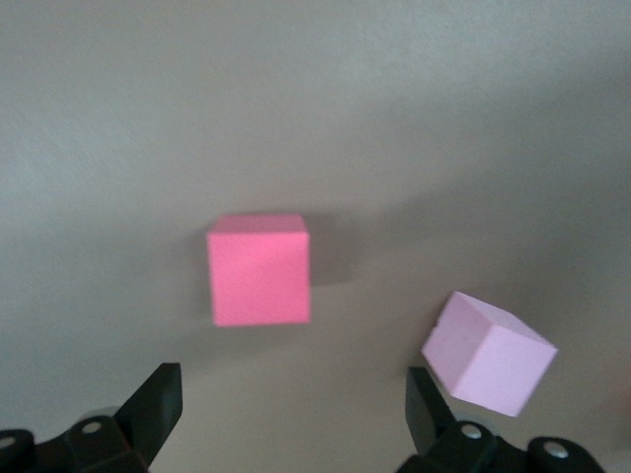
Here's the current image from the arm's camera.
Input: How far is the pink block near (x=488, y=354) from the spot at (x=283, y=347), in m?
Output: about 0.155 meters
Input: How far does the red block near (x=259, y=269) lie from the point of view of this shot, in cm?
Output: about 23.1 centimeters
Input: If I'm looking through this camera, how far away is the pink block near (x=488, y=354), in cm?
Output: about 26.1 centimeters
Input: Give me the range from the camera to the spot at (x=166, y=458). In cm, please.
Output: about 32.9 centimeters
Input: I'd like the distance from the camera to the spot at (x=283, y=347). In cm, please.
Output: about 31.3 centimeters
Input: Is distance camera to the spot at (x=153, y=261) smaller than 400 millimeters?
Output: yep
